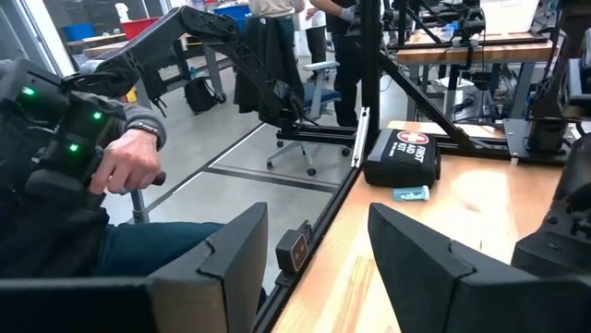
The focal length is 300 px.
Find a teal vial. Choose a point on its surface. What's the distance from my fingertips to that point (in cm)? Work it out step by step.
Where the fingertips would meet: pixel (323, 217), depth ≈ 10.9 cm
Teal vial: pixel (411, 193), depth ≈ 56.7 cm
Forward = object depth - fingertip depth = 56.7 - 10.9 = 45.8 cm
Right of the fingertips ≈ 21.1 cm
Down from the fingertips ≈ 3.4 cm
Distance = sqrt(forward^2 + right^2 + down^2) = sqrt(45.8^2 + 21.1^2 + 3.4^2) = 50.5 cm
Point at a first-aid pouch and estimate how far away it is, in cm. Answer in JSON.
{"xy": [402, 149], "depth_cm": 61.6}
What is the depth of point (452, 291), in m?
0.06
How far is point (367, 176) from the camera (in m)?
0.61
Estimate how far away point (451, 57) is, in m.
1.71
